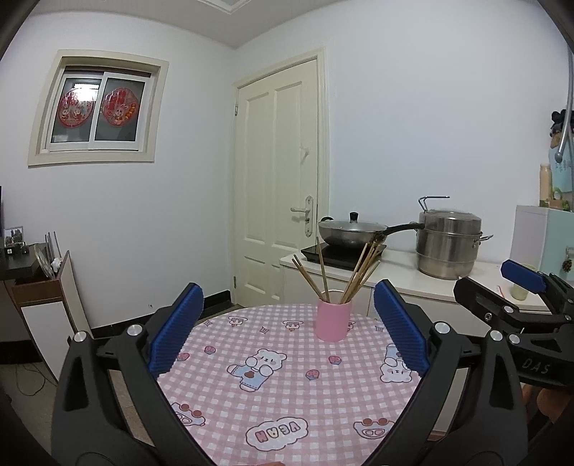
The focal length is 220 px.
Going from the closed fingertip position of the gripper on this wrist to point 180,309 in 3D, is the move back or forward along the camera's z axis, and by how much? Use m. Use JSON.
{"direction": "back", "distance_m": 0.044}

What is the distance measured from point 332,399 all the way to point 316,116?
138.8 centimetres

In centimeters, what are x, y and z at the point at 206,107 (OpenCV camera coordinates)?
(-70.4, -96.5, 161.6)

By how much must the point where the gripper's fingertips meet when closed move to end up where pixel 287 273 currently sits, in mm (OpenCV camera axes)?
(-4, 177, 749)

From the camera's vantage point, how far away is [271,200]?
1.572 meters

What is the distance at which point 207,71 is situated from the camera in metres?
1.549

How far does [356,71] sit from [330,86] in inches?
7.57

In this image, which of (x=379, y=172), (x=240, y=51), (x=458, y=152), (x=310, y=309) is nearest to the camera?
(x=310, y=309)

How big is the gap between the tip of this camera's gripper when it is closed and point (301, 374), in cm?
34.3

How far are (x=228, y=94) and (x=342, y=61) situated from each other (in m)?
1.122

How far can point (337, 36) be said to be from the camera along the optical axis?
1.088 m

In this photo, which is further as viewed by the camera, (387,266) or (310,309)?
(387,266)

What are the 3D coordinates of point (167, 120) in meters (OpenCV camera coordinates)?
(-0.925, -0.771, 1.384)

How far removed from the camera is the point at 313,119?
129.4 cm

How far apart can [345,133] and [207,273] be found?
1.544 meters

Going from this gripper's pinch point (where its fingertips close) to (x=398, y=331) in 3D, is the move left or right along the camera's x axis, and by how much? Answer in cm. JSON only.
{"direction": "right", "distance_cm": 5.0}

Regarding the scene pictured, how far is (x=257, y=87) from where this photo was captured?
1.575 metres

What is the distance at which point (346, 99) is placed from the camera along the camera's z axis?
1.140 meters

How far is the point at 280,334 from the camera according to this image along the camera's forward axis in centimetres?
49.2

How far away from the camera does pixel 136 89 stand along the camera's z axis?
3.876 feet

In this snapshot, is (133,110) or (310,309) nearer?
(310,309)

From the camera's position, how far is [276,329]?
1.698ft

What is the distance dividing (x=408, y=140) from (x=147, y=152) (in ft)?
5.458

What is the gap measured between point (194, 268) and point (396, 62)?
206.4 cm

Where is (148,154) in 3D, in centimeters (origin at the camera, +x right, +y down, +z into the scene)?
(-101.0, -48.2, 131.6)

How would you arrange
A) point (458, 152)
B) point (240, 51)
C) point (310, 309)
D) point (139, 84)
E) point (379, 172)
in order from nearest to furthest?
point (310, 309), point (458, 152), point (379, 172), point (139, 84), point (240, 51)

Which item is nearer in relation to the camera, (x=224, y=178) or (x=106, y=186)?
(x=106, y=186)
